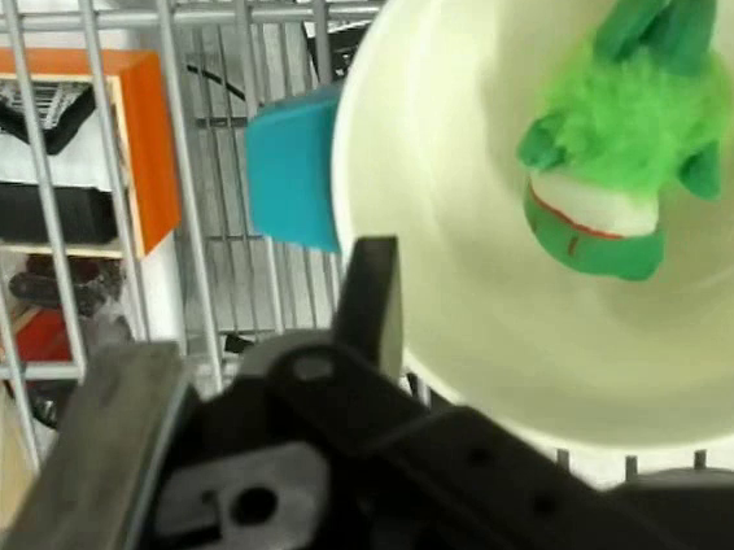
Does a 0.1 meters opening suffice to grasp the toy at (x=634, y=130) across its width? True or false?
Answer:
True
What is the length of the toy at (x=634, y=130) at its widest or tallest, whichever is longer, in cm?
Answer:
6.4 centimeters
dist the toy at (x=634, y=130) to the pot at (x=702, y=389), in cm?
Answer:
6.2 centimeters
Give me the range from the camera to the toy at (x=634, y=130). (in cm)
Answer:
21.4 centimeters
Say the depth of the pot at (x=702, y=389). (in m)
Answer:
0.219 meters
